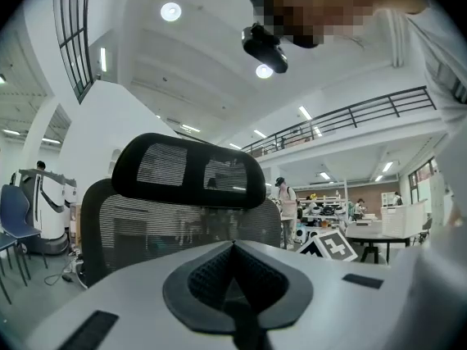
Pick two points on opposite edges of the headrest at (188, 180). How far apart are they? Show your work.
True size ≈ 15.9 cm
Edges: (186, 204), (194, 140)
Size in pixels = sqrt((194 - 186)^2 + (204 - 140)^2) = 64 px
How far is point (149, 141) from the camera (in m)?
0.232
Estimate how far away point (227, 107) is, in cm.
583.3
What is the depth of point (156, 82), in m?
4.052
